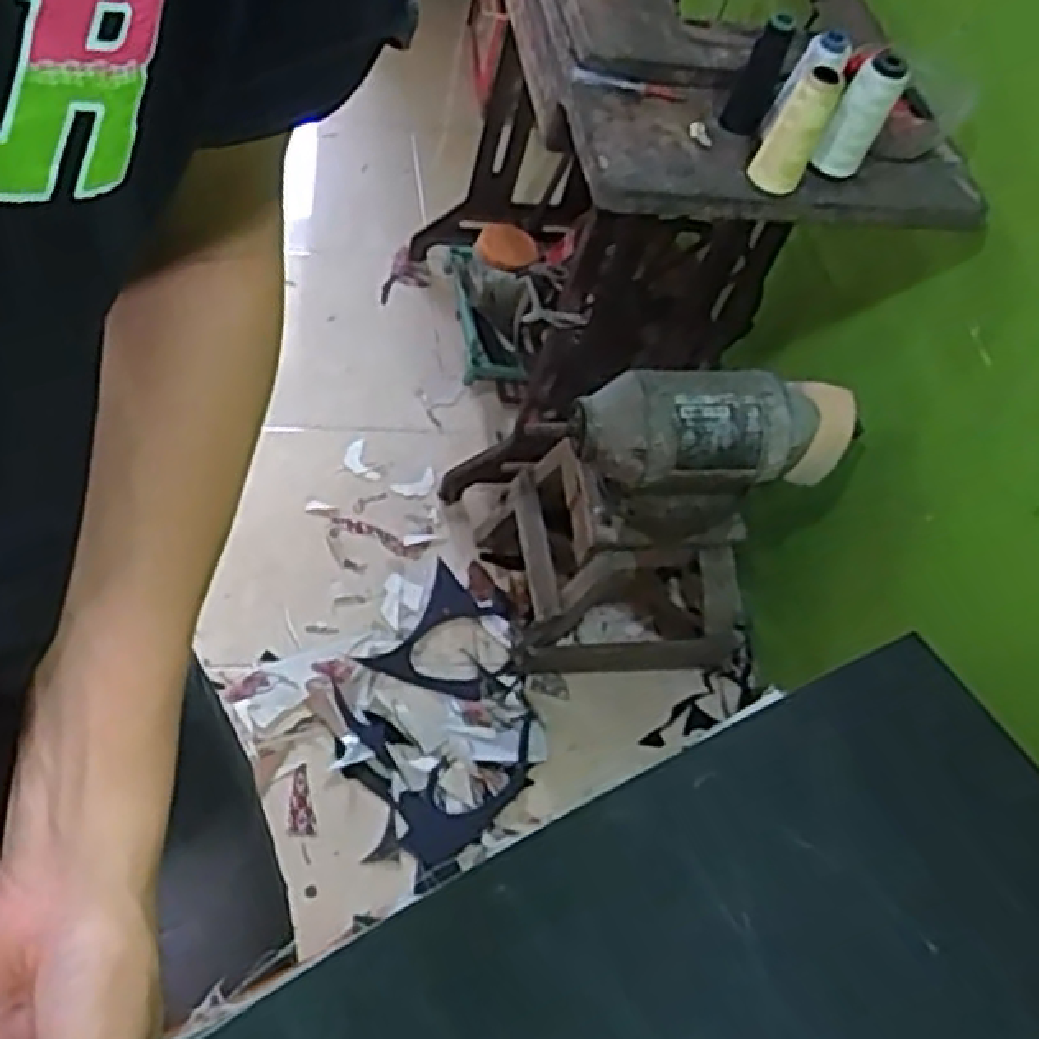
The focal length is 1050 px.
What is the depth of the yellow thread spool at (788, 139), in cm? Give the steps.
Edges: (824, 65), (763, 193)
True size ≈ 12.5 cm
Apparent size = √((824 - 763)² + (193 - 65)²) = 142 px
Distance = focal length · true size / apparent size = 1050 · 12.5 / 142 = 92.4 cm
